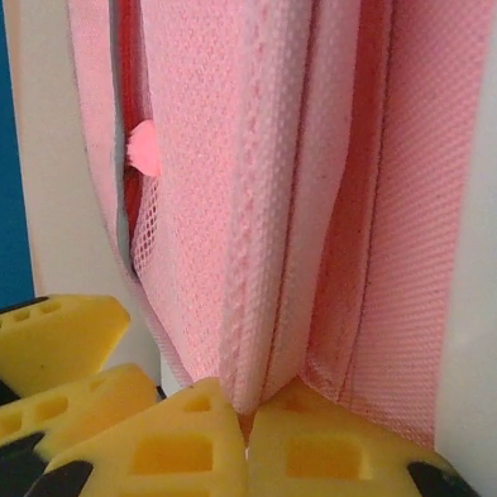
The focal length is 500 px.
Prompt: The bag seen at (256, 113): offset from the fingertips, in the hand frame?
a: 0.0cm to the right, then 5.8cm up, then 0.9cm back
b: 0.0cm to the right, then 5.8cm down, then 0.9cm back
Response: a: 0.0cm to the right, then 5.8cm up, then 0.9cm back

